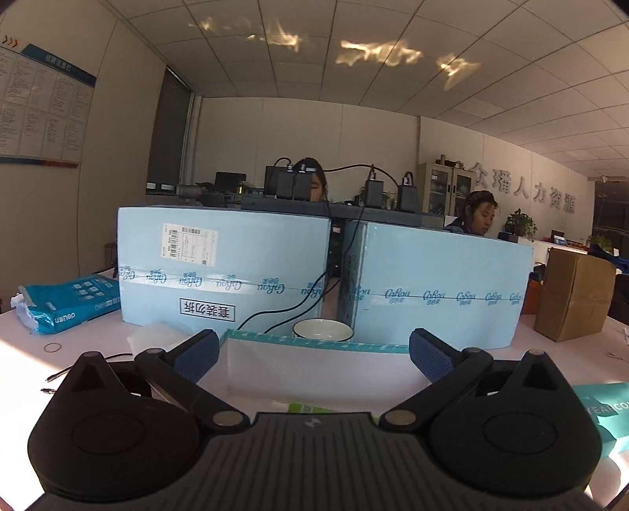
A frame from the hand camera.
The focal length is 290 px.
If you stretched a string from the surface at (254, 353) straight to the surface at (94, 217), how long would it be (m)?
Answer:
2.40m
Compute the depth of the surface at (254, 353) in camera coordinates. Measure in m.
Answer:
0.40m
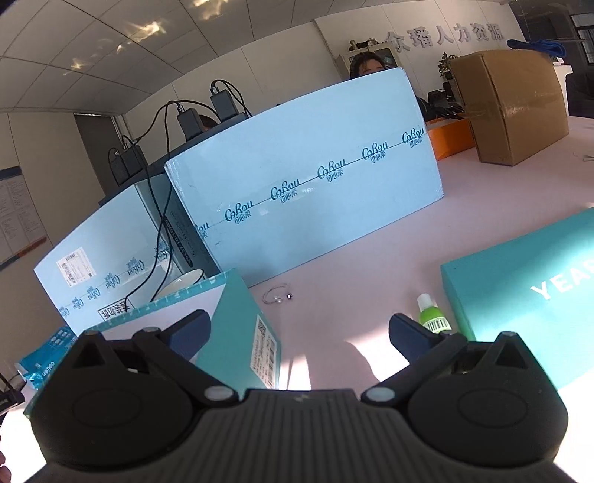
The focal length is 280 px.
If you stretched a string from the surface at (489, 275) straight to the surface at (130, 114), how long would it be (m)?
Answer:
4.76m
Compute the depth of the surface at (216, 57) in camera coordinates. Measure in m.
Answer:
3.23m
